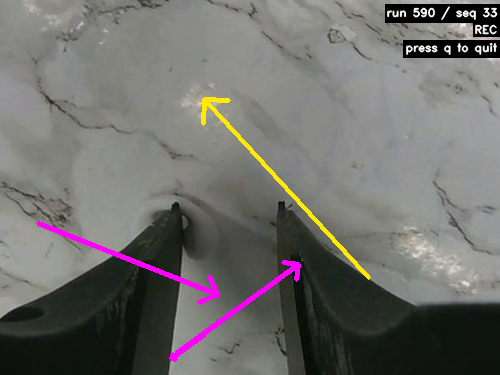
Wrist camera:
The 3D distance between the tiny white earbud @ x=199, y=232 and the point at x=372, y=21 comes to 8 cm.
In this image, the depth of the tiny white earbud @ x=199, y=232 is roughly 16 cm.
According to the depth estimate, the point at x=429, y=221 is 15 cm from the camera.
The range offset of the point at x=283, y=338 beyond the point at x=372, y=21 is 4 cm.
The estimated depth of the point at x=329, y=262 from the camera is 10 cm.
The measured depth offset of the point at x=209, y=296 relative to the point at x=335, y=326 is 10 cm.
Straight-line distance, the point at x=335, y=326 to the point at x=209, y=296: 11 cm.
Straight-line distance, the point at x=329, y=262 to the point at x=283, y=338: 8 cm.
